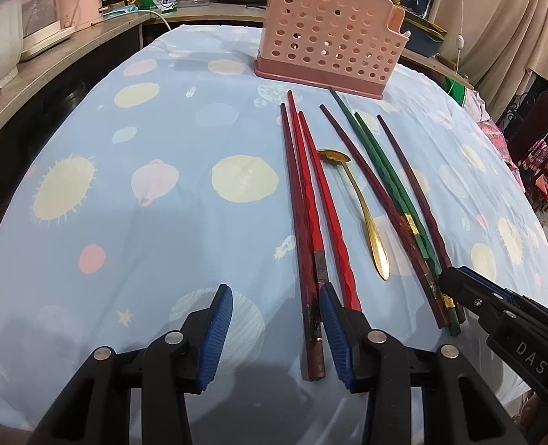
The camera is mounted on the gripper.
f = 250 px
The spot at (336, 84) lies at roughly eleven inches from the camera.
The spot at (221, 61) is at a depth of eleven inches.
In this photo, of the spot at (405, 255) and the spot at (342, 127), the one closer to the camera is the spot at (405, 255).
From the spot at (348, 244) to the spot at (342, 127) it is five inches.
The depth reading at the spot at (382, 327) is five inches.
